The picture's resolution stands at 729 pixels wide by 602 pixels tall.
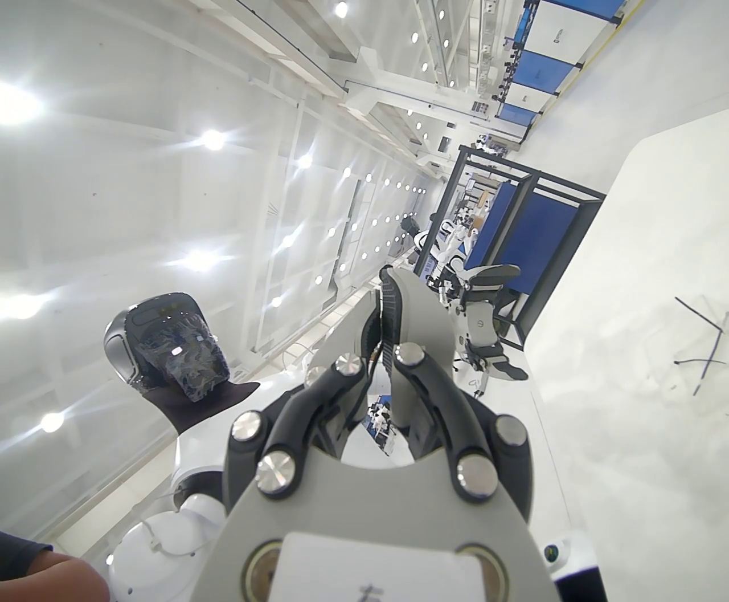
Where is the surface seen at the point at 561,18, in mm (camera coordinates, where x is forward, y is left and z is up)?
(2813, -2273, 3149)

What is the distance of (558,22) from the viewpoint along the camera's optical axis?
2.880 m

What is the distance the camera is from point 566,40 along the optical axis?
119.85 inches

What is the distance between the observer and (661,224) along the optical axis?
429 millimetres

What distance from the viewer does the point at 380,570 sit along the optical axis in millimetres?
45

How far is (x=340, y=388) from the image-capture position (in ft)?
0.269

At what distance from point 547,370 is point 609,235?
329mm

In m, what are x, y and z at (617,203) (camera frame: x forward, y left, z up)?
(0.593, -0.576, 0.203)

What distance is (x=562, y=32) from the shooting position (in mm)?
2967

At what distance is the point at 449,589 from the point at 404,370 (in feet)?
0.166

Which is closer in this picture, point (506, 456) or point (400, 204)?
point (506, 456)

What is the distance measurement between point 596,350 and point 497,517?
573 mm

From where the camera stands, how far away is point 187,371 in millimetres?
497

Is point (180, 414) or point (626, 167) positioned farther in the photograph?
point (626, 167)

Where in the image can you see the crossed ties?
(711, 360)

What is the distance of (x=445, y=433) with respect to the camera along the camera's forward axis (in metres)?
0.069

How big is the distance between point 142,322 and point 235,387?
21.0cm

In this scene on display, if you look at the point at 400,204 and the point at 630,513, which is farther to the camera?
the point at 400,204
